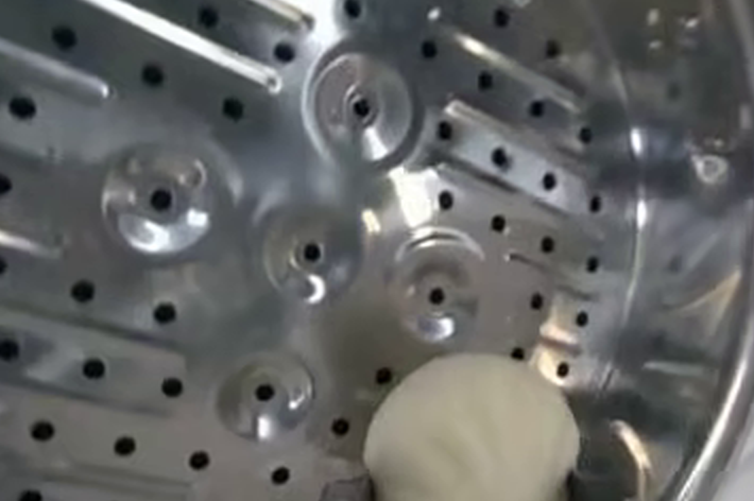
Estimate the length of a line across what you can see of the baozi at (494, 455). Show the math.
Real size ≈ 7.2 cm
Edge pixels: (364, 455), (576, 455)
Apparent size = 576 - 364 = 212 px
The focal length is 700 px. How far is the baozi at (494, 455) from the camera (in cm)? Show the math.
Distance = focal length × real size / apparent size = 700 × 7.2 / 212 = 23.8 cm
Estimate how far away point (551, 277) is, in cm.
28.4
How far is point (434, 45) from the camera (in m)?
0.242
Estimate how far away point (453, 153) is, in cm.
25.4
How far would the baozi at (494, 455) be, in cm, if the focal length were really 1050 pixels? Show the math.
Distance = focal length × real size / apparent size = 1050 × 7.2 / 212 = 35.7 cm
